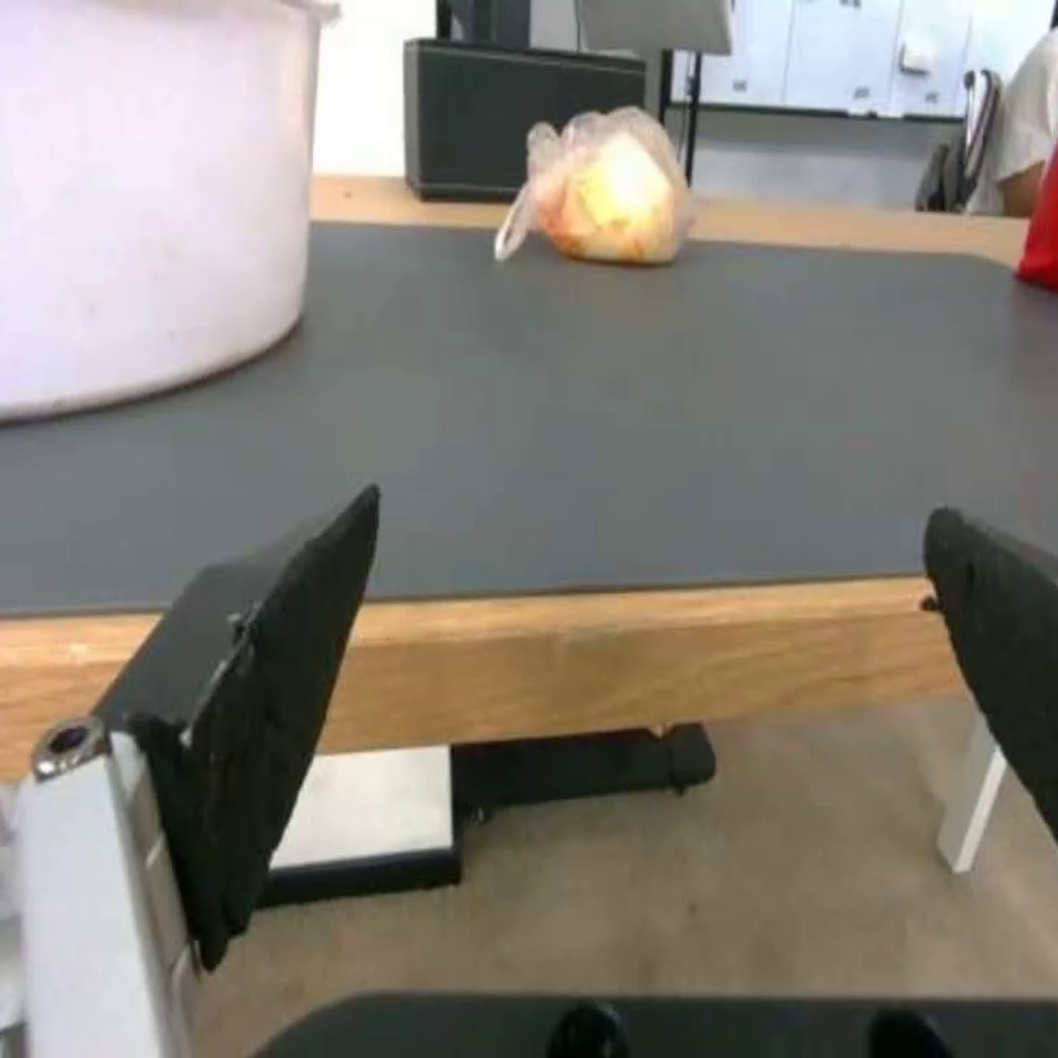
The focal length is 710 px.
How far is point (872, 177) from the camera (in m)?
3.236
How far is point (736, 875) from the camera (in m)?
1.131
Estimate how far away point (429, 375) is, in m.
0.256
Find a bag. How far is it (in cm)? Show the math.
Location: (607, 196)
Opposite edges: (527, 182), (687, 187)
Size in the image = √((687 - 527)² + (187 - 182)²) = 160 px
Real size ≈ 10.0 cm
Distance = focal length · real size / size in the image = 710 · 10.0 / 160 = 44.4 cm
